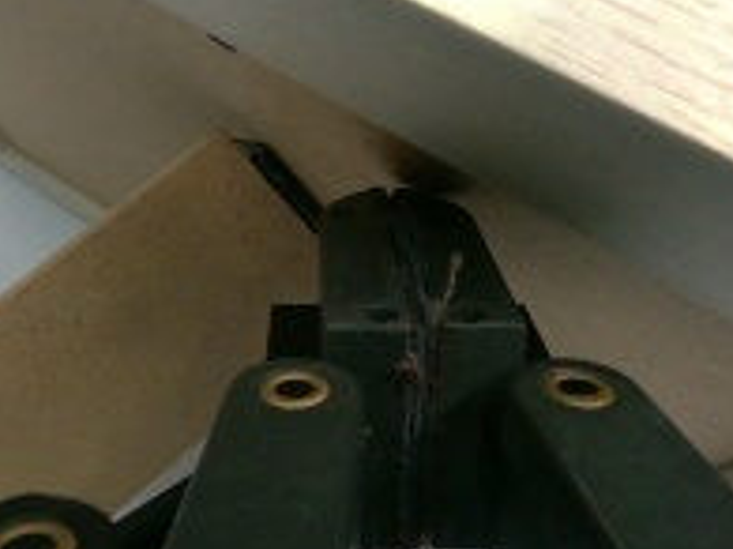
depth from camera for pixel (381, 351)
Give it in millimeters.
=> 83 mm.
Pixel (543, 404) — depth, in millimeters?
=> 73 mm.
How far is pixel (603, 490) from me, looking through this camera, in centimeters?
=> 6.3 cm.
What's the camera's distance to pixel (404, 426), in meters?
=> 0.084 m.
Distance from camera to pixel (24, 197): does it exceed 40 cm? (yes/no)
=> No.
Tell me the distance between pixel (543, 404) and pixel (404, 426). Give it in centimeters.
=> 1.6 cm.
